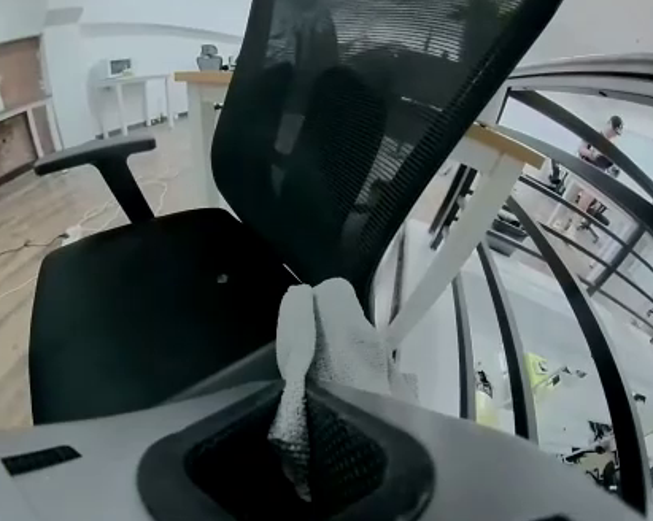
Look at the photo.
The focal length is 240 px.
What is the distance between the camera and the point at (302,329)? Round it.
It's roughly 12 cm from the lens.
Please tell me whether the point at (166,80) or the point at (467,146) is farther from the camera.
The farther one is the point at (166,80).
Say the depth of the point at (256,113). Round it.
35 cm or so.
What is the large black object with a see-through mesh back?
An office chair
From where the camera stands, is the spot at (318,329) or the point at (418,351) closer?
It's the spot at (318,329).
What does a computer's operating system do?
It manages the computer's hardware and lets other programs run on it.
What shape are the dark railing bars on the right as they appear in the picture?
Long, thin and curved
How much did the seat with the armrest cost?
I can't tell its price from the photo.
